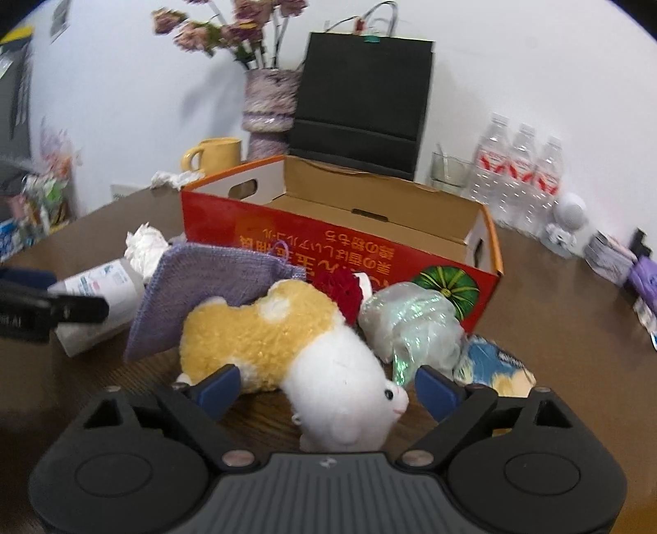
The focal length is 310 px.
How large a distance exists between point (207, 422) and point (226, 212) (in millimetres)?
249

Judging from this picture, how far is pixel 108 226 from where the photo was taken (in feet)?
1.204

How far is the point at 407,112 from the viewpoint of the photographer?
0.459 metres

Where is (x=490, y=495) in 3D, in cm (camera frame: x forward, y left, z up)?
(4.1, -2.9, -3.6)

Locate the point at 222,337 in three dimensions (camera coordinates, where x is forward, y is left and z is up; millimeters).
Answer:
(155, 58, -22)

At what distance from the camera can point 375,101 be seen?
47.2 centimetres

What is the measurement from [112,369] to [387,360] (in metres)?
0.204

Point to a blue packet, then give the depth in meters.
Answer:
(492,363), 0.200 meters

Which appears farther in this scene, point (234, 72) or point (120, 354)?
point (234, 72)

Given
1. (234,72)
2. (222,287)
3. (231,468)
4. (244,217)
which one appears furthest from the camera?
(234,72)

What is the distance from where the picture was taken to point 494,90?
45.1 cm

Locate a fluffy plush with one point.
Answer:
(295, 349)

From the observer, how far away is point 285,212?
0.255 meters

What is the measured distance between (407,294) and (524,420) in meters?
0.139

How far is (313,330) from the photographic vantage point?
15.9 centimetres

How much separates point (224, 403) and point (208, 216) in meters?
0.237

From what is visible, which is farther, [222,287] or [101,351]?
[101,351]

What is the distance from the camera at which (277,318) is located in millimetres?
163

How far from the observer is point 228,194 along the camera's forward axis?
36.9 centimetres
